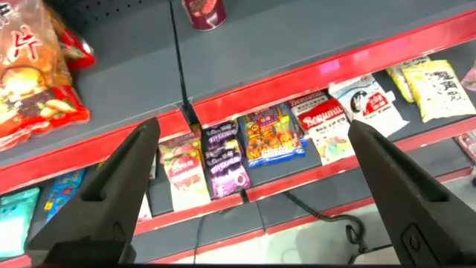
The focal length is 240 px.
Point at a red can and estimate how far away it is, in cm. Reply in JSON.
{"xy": [205, 10], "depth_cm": 39.2}
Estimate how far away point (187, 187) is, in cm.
72.3
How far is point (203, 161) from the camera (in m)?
0.747
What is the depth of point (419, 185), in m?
0.088
